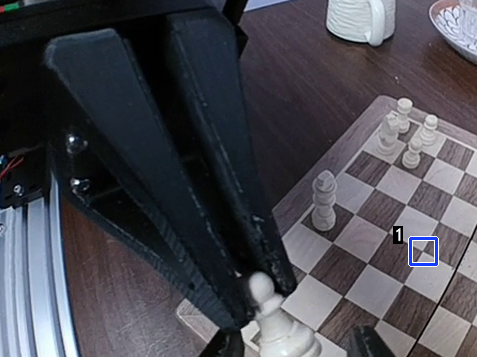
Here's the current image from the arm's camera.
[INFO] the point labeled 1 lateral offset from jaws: 3.8 inches right
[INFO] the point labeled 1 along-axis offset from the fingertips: 5.3 inches
